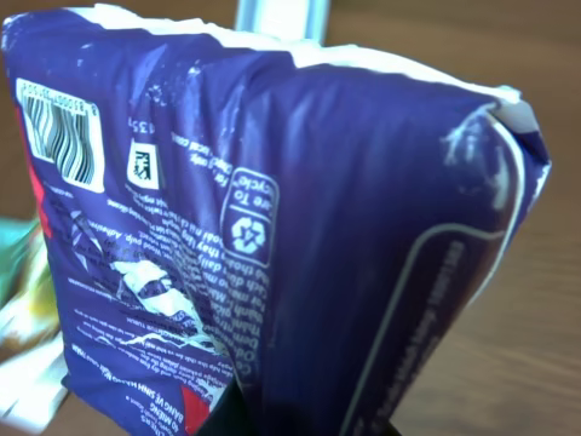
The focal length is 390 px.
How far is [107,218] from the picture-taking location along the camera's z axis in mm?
98

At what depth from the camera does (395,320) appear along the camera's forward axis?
63 millimetres

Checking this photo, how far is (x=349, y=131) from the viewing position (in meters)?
0.062

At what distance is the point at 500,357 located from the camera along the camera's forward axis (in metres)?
0.348

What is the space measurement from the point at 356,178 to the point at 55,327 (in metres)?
0.380

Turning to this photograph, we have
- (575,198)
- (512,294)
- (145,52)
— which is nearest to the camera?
(145,52)

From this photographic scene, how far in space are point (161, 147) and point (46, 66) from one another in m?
0.036

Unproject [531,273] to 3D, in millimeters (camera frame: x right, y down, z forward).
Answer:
(231, 53, 369)

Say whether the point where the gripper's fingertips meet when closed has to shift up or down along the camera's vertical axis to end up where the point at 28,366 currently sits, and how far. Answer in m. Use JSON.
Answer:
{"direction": "down", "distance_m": 0.089}

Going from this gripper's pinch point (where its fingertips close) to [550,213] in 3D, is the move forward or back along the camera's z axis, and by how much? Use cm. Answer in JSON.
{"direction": "forward", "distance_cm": 29.1}

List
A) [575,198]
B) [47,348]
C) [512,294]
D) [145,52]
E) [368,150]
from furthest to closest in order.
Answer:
[575,198] → [512,294] → [47,348] → [145,52] → [368,150]

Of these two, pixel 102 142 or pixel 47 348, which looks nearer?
pixel 102 142

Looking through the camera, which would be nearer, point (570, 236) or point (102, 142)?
point (102, 142)

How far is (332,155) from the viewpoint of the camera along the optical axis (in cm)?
6.2

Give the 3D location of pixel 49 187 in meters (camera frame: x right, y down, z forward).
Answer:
(-0.063, -0.008, 0.102)

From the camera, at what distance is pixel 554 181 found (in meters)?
0.396

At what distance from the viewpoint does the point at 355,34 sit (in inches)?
18.75

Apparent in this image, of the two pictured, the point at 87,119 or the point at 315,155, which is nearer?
the point at 315,155

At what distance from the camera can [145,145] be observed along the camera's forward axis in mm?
82

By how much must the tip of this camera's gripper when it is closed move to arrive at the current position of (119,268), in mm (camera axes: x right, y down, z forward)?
(-46, -21, 9)

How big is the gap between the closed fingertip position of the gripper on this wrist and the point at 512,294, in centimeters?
34.2

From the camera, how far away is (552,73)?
437mm

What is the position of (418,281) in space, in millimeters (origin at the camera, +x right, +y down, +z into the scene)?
(20, 10, 61)

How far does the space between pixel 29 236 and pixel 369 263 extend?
44.0 centimetres

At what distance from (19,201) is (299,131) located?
478mm

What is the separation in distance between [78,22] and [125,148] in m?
0.035

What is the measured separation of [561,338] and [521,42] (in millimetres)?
334
